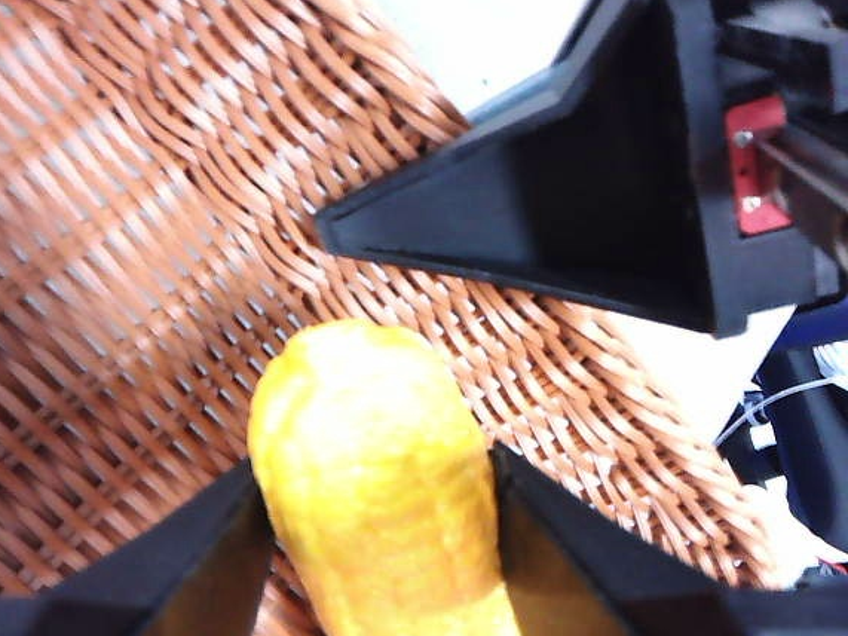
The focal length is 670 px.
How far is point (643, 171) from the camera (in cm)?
16.8
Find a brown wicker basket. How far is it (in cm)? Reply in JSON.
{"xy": [126, 140], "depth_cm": 18.6}
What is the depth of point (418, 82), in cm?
18.0
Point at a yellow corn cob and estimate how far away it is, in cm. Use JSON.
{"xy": [367, 442], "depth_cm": 13.5}
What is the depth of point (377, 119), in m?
0.187
